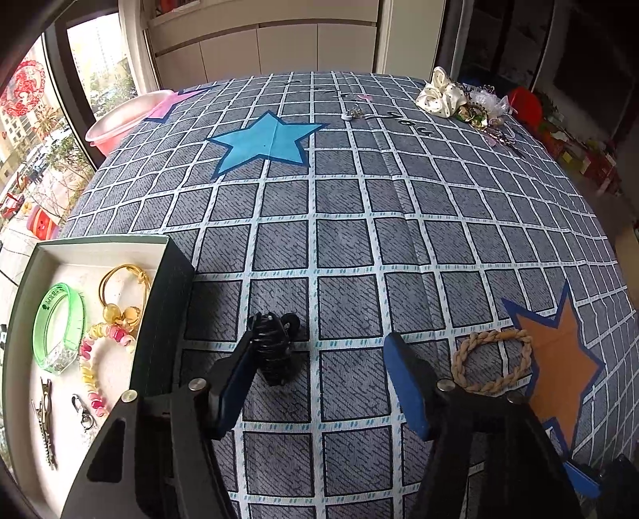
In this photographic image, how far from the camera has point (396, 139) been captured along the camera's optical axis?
8.83 inches

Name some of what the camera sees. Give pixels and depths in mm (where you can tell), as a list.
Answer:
- braided rope bracelet (493,359)
- orange star (559,359)
- bench (359,239): 157 mm
- open box (164,319): 109 mm

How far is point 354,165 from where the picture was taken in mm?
197

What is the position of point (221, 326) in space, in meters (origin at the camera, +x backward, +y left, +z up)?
(-0.127, 0.056, -0.030)

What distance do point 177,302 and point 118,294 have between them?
62 millimetres

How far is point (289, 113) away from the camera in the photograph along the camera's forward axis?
25.2cm

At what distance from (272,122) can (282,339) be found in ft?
0.801

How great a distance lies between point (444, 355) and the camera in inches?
4.75

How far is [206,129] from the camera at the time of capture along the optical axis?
0.241 meters

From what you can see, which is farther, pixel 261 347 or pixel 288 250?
pixel 288 250

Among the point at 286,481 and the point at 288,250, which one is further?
the point at 288,250

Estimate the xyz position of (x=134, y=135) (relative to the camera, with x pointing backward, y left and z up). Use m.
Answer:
(-0.256, 0.294, 0.216)

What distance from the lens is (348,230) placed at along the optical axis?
161mm

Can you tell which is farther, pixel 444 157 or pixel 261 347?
pixel 444 157

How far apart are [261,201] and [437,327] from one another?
5.77 inches

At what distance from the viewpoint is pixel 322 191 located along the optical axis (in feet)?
0.588

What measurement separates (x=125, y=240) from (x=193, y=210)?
6.4 centimetres

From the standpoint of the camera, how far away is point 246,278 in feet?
0.468
